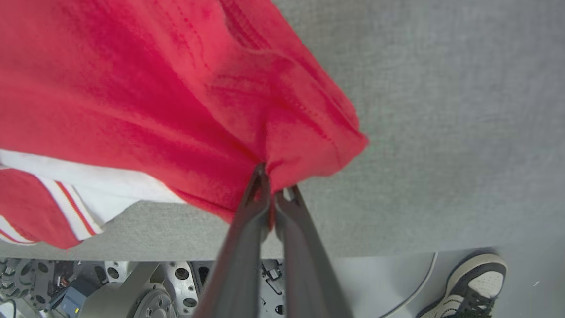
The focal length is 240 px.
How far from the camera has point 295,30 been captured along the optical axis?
0.357 feet

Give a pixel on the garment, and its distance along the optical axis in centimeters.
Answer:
(127, 79), 11.0 centimeters

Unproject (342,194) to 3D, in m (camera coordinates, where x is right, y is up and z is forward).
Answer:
(0.036, -0.021, 0.145)

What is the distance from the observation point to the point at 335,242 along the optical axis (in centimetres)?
16.4

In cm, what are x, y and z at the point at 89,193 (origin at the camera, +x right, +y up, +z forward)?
(-12.4, -2.2, 14.5)

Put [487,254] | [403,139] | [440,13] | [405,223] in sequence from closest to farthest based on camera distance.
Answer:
1. [440,13]
2. [403,139]
3. [405,223]
4. [487,254]

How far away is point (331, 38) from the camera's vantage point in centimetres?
11.0

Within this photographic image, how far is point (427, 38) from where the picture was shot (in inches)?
4.26

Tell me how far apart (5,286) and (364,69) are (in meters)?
0.57

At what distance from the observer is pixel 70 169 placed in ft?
0.44

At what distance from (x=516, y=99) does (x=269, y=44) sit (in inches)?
4.81

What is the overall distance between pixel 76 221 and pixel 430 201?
0.23m

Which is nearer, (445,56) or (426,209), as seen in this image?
(445,56)

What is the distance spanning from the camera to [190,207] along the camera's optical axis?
0.15 m

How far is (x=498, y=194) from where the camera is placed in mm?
140

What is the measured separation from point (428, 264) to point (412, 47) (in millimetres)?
604

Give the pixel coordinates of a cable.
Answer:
[408, 296]

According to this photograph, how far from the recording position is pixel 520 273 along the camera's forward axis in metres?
0.57

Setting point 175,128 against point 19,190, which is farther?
point 19,190
